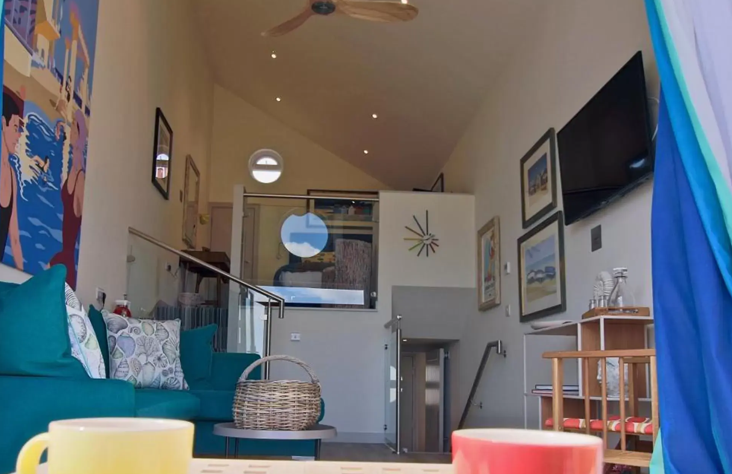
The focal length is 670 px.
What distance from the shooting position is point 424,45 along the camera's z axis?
6120 mm

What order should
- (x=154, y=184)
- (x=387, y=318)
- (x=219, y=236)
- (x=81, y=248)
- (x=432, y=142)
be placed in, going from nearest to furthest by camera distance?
(x=81, y=248)
(x=154, y=184)
(x=387, y=318)
(x=432, y=142)
(x=219, y=236)

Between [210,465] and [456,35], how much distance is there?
17.8 feet

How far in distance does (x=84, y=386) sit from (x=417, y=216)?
16.8ft

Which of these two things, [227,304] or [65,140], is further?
[227,304]

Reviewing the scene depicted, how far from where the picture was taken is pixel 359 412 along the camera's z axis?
652 centimetres

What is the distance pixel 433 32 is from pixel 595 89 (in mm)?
2171

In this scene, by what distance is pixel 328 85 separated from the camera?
7873mm

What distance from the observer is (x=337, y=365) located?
21.4 feet

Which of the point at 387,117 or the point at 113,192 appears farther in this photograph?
the point at 387,117

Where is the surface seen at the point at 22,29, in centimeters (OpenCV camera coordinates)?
(-149, -90, 290)

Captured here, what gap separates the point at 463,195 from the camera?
276 inches

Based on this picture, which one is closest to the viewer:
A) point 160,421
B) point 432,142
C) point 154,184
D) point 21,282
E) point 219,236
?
point 160,421

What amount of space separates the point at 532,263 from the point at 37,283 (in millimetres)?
3591

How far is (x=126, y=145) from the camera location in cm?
456

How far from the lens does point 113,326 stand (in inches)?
142

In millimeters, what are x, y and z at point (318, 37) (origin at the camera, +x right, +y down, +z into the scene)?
(-484, -1982, 6853)

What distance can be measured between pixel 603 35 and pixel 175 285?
3527 mm

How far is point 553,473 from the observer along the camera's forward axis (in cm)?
38

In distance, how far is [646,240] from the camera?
3299 mm

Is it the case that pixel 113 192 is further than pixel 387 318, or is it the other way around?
pixel 387 318

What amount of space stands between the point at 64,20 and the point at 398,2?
7.11ft

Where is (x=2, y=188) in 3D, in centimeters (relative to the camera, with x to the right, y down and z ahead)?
(-152, -20, 271)
